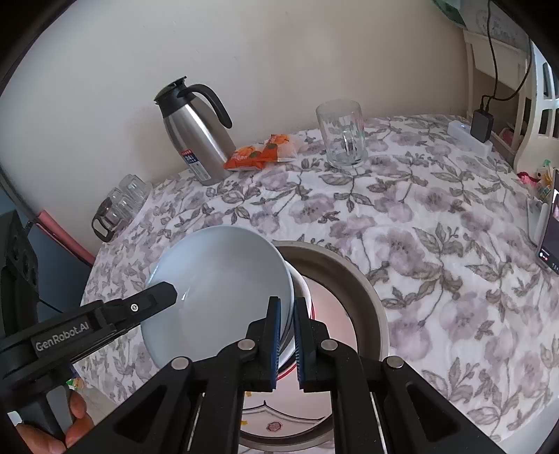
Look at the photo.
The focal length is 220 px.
### Quick one: the spot at (234, 211) nearer the lens than the spot at (338, 292)? (Y/N)
N

### Which is closer to the camera if you compare the spot at (194, 169) and the spot at (245, 263)?
the spot at (245, 263)

### The spot at (123, 174) nearer to the lens than the spot at (349, 246)? (Y/N)
N

### Give the depth of the spot at (236, 102) relative to the camera.
468 millimeters

### Estimate the true distance between the spot at (194, 169) and the spot at (338, 292).
443 millimeters

### Estimate the distance that separates the spot at (234, 211) and the spot at (236, 102).
322 millimeters

